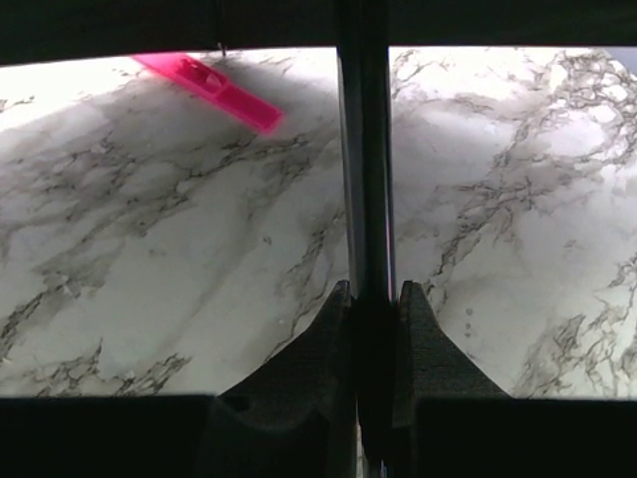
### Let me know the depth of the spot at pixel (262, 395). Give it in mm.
78 millimeters

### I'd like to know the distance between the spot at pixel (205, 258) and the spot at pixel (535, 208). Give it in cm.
28.5 centimeters

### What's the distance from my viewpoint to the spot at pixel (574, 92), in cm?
57.5 centimeters

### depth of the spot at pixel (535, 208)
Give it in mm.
496 millimeters

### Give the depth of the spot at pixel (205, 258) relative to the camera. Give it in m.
0.441 meters

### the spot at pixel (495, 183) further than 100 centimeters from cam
no

